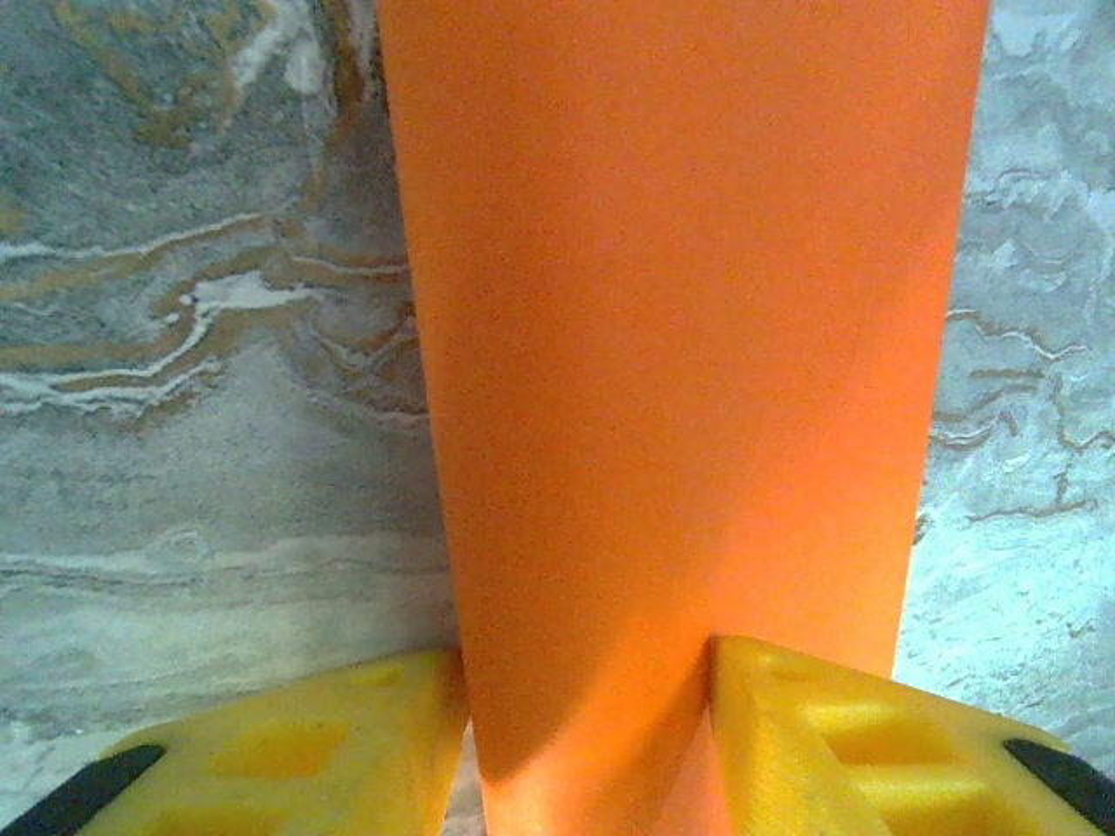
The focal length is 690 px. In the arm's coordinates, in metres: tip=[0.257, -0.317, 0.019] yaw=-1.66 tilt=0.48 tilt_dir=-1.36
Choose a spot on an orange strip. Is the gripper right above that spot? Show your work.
Orange strip: pixel (680, 349)
Going straight down, the gripper lands at: (575, 676)
Gap right in the image ≈ 0.013 m
Gap up in the image ≈ 0.045 m
Image right, in the arm's axes = (cos(yaw), sin(yaw)) = (cos(-1.66), sin(-1.66)) = (-0.089, -0.996)
Image up, in the arm's axes = (-sin(yaw), cos(yaw)) = (0.996, -0.089)
Move = gap right · image right + gap up · image up = 0.013 · (-0.089, -0.996) + 0.045 · (0.996, -0.089) = (0.044, -0.017) m
New position = tip + move = (0.257, -0.317) + (0.044, -0.017) = (0.301, -0.334) m
Length of the move = √(0.044² + (-0.017)²) = 0.047 m
Lined up (within 0.02 m)? 0.047 ≥ 0.02, so no
